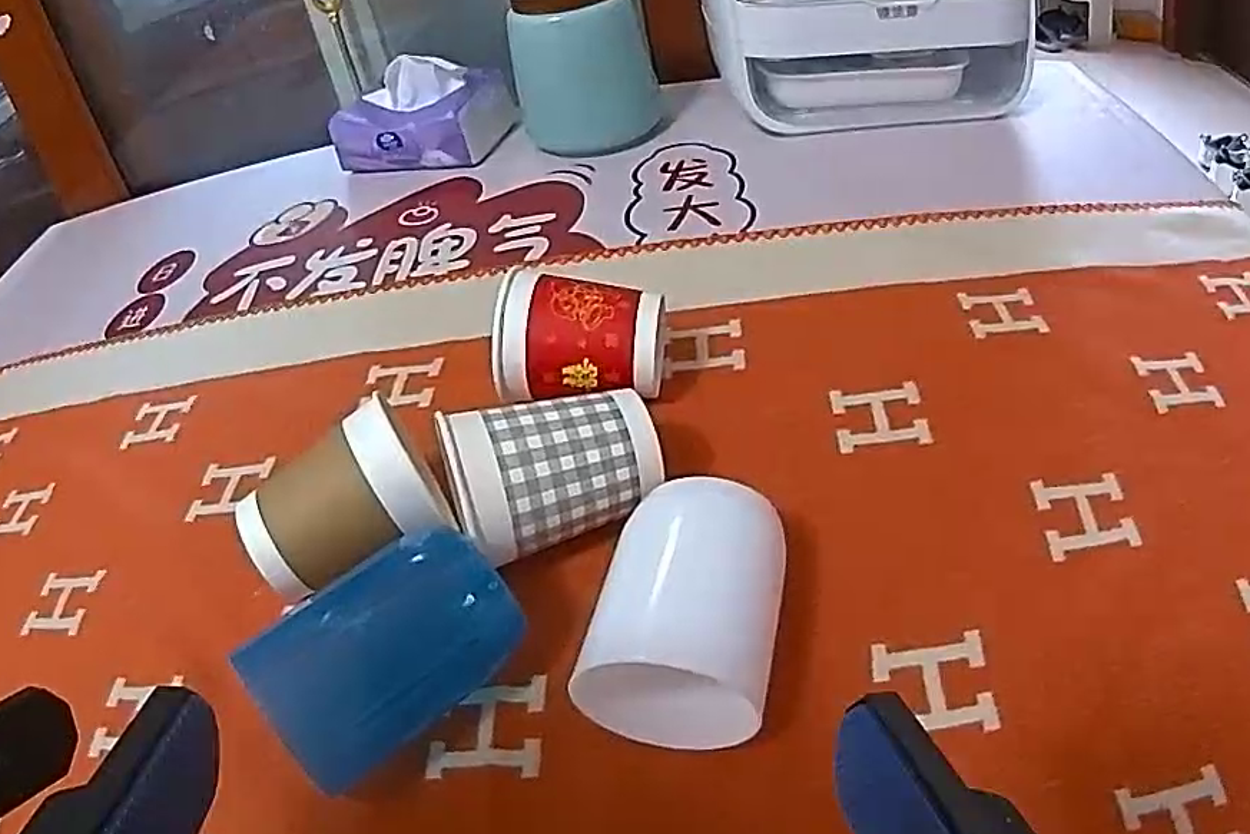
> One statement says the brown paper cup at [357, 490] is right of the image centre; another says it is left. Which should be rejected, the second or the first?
the first
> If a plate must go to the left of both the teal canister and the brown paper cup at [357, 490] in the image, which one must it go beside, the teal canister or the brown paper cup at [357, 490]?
the brown paper cup
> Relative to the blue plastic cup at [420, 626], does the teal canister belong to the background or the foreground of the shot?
the background
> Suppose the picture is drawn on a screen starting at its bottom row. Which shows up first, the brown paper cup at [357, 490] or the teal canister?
the brown paper cup
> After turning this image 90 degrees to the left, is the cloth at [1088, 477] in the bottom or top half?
top
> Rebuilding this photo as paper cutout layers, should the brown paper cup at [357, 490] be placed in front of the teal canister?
yes
